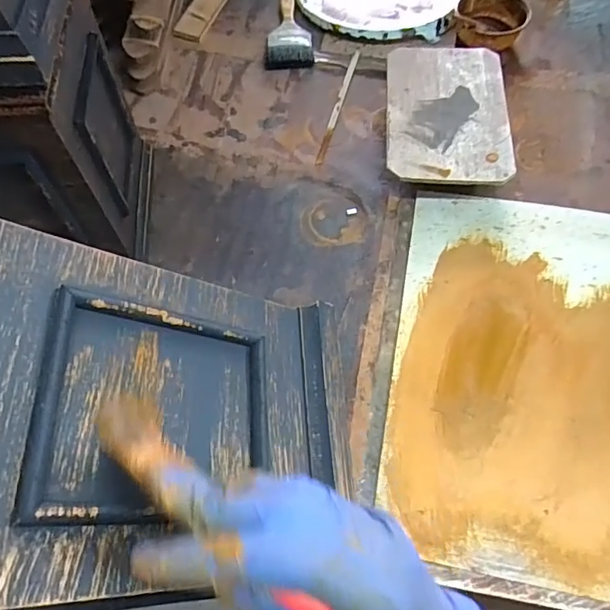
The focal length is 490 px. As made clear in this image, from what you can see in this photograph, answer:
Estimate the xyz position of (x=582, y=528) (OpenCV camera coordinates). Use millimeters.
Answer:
(266, 215, 468)

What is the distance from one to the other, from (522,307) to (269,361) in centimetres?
35.5

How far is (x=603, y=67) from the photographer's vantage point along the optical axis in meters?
0.753

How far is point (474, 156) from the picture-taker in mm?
617

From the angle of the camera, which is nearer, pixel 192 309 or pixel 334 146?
pixel 192 309

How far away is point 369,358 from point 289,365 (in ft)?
0.688

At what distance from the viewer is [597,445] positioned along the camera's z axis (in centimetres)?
49.9

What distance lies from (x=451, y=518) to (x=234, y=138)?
0.560m

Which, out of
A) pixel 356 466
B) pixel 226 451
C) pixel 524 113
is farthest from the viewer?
pixel 524 113

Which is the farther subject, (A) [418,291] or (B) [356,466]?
(A) [418,291]

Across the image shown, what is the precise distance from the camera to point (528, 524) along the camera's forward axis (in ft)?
1.541

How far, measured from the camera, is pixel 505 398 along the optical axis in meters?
0.525

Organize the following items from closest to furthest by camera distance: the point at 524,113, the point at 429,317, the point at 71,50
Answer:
the point at 71,50 → the point at 429,317 → the point at 524,113

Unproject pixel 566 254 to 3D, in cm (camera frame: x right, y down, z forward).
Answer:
(32.5, -6.3, 60.7)

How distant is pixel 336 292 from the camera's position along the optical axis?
23.64 inches

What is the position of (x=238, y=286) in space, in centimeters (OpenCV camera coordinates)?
(-8.2, -2.3, 60.6)

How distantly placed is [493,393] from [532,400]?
39 mm

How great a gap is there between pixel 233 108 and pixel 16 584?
661 mm

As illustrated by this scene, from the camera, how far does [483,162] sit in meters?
0.611

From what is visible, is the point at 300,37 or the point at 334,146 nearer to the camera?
the point at 334,146

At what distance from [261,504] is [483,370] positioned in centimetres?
39.5

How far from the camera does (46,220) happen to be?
513 mm

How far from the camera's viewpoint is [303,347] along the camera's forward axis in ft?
1.262
